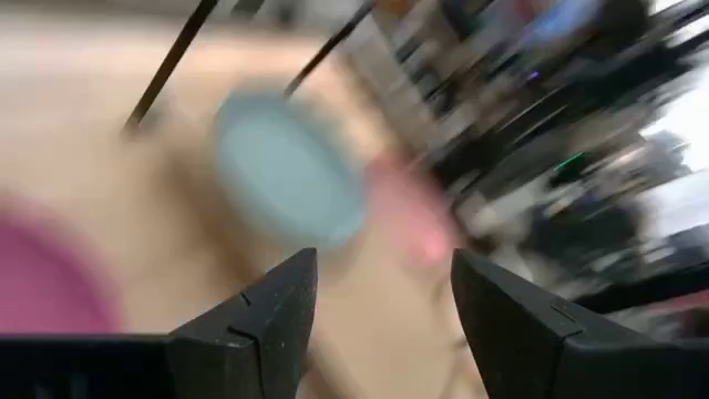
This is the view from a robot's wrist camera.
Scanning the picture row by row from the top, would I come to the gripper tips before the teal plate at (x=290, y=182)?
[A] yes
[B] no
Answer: [B]
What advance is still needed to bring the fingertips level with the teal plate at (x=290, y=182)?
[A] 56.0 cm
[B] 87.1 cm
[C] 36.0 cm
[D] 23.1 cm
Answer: [D]
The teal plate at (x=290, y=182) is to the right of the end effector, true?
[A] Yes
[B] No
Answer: [B]
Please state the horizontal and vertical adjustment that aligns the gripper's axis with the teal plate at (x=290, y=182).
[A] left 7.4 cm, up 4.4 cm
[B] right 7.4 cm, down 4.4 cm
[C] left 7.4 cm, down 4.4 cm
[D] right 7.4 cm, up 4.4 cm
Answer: [C]
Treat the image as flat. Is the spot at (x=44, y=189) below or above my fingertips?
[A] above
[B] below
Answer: [A]
